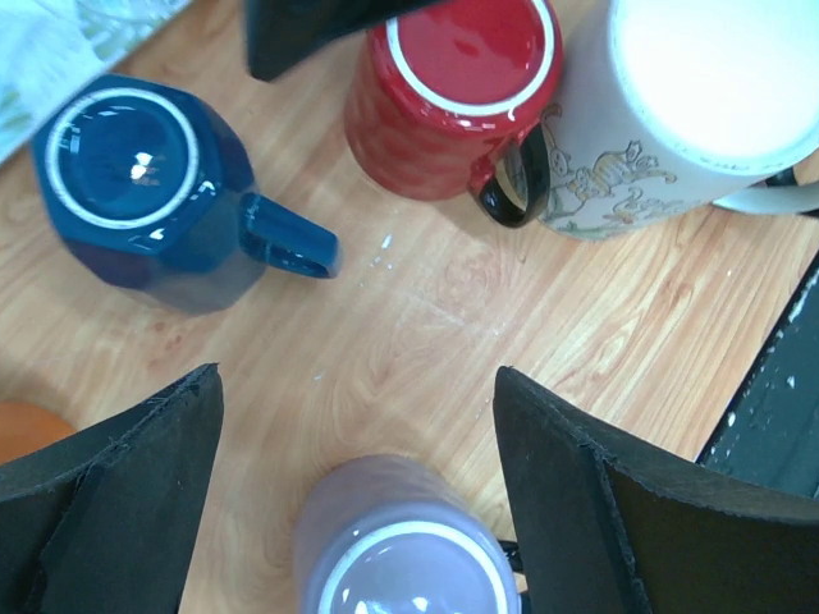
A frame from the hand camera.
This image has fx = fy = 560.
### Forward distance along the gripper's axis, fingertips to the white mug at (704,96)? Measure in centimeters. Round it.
11 centimeters along the approach axis.

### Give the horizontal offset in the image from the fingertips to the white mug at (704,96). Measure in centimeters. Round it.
Should be 13 centimeters to the right.

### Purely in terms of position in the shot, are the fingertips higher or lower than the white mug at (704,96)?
The fingertips are lower in the shot.

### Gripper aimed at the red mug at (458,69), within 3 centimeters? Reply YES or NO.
NO.

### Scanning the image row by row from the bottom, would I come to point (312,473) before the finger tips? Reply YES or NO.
YES.

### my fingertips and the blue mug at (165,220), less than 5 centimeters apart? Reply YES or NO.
NO.

